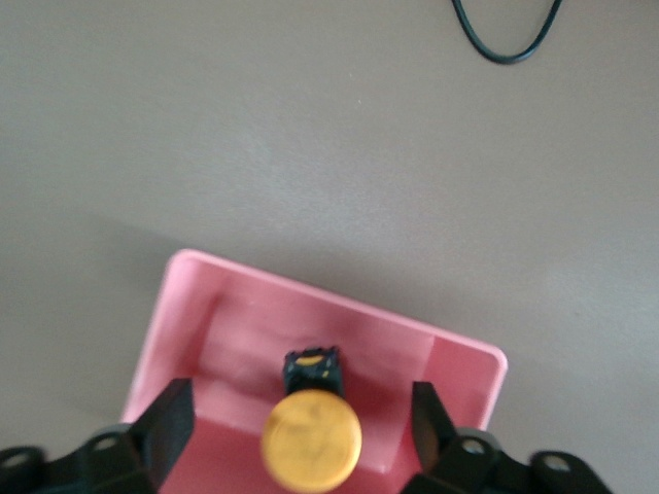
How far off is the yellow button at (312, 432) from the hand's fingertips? Estimated at 0.6in.
